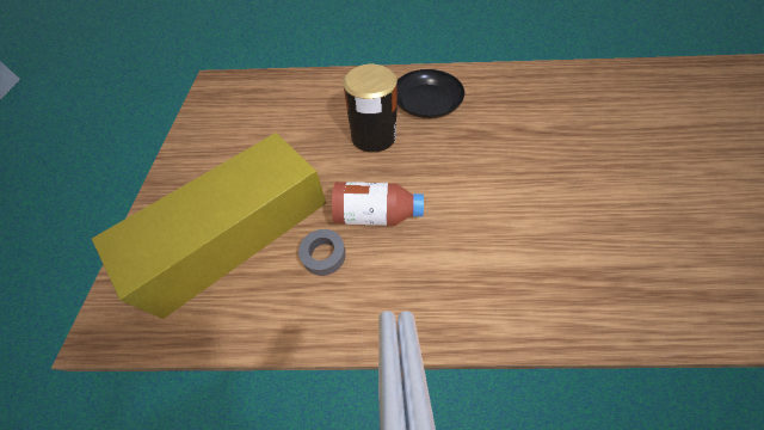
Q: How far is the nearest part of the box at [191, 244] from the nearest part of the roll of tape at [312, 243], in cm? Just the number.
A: 3.5
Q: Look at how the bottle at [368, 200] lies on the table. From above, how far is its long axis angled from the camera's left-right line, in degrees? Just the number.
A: 3
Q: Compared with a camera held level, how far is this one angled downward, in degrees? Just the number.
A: 57
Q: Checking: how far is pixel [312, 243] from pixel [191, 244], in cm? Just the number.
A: 13.3
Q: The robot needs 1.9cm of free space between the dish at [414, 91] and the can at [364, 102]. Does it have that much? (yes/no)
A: yes
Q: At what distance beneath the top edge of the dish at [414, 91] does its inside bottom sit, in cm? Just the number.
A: 2.0
